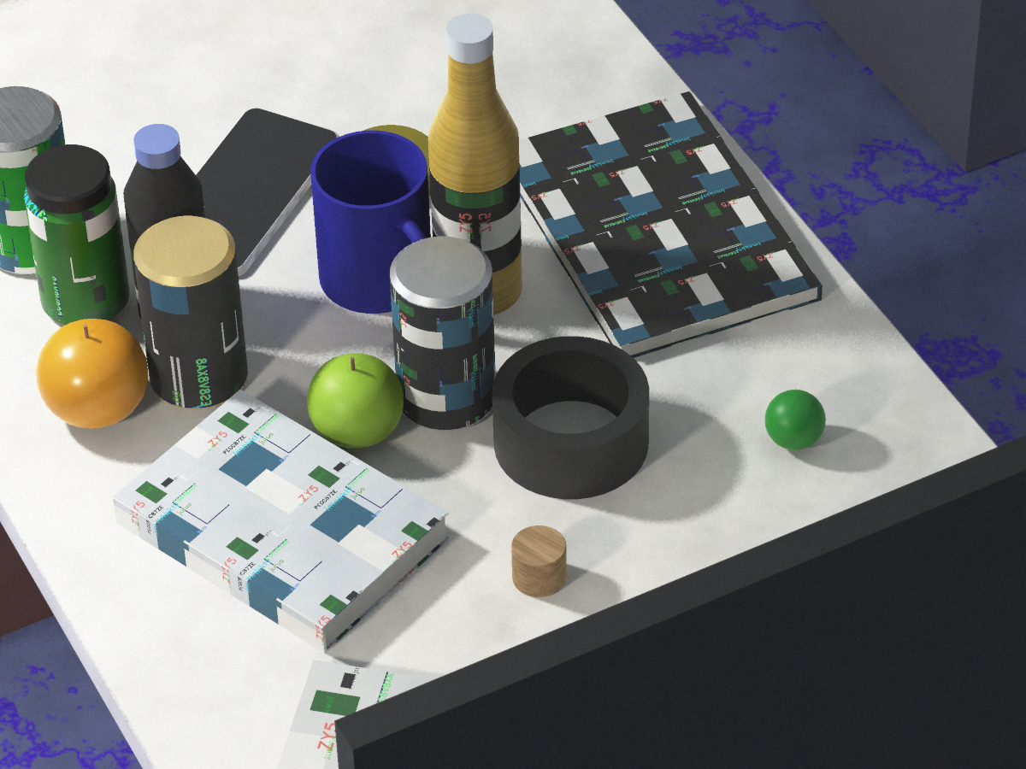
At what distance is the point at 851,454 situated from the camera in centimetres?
236.8

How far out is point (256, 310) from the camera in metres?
2.473

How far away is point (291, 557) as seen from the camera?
89.79 inches

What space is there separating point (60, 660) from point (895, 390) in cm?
101.8

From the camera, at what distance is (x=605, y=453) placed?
7.614 ft

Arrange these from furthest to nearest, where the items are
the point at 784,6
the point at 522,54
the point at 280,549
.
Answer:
the point at 784,6 → the point at 522,54 → the point at 280,549

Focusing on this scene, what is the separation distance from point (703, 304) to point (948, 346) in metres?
0.998

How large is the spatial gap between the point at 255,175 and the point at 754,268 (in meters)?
0.364

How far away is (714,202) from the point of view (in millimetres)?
2518

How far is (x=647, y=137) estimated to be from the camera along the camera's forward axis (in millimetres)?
2567

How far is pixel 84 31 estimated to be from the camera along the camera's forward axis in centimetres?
268.4

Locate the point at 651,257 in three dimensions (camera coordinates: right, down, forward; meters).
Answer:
(0.095, -0.087, 2.480)

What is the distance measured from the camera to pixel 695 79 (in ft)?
12.069

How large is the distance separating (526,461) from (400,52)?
450 millimetres

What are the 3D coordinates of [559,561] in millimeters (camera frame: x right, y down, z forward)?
(29, 111, 2271)

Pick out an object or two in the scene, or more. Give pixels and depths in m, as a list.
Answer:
- ball (795,419): 2.343 m
- book (660,226): 2.502 m

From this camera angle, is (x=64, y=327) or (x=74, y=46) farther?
(x=74, y=46)
